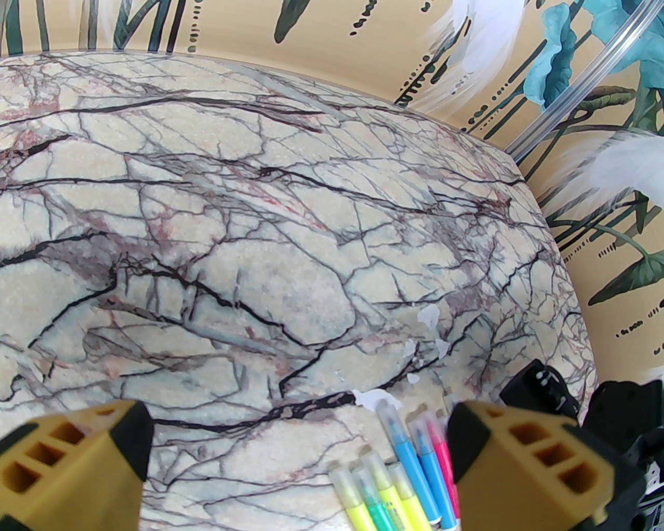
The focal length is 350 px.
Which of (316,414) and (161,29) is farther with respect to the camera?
(161,29)

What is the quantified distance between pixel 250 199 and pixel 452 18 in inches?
17.95

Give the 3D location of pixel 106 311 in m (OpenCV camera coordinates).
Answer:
(-0.140, 0.041, 0.217)

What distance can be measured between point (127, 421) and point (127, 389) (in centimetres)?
14.7

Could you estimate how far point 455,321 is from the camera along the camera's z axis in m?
0.352

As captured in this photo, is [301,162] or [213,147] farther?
[301,162]

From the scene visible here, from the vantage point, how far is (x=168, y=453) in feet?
0.619

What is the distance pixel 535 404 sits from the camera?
21.0 centimetres

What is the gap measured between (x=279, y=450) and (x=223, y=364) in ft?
0.249

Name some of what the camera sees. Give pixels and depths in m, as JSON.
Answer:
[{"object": "bare marble worktop", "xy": [207, 233], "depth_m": 0.282}]

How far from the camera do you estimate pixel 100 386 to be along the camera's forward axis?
191mm

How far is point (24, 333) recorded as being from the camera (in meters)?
0.179

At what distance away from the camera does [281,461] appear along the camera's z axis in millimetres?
216

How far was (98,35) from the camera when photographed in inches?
13.43

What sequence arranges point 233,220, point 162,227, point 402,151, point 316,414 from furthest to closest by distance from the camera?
point 402,151 → point 233,220 → point 162,227 → point 316,414

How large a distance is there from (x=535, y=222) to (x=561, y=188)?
0.576 ft

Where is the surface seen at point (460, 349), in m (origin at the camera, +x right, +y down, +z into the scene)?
(0.173, 0.102, 0.337)

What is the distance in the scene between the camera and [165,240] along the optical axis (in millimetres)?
264
